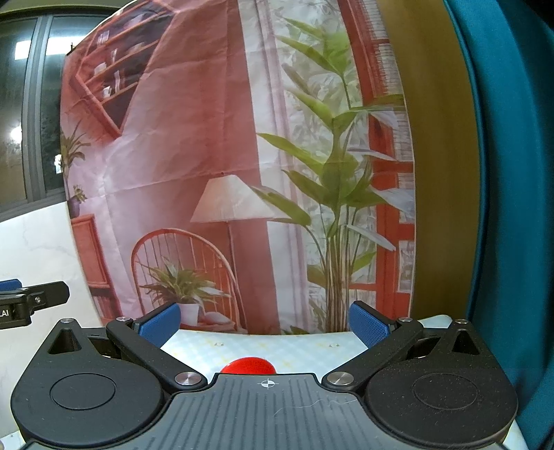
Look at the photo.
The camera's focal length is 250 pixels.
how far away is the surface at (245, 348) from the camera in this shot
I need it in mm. Depth: 651 millimetres.
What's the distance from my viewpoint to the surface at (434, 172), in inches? Looks like 21.8 inches.
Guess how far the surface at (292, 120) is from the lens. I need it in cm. 59.2 centimetres or so.
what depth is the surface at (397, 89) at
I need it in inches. Roughly 19.7 inches from the viewpoint.
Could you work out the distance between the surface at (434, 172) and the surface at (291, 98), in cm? The distance is about 41.4 centimetres.
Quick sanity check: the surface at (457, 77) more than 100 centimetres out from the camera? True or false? false
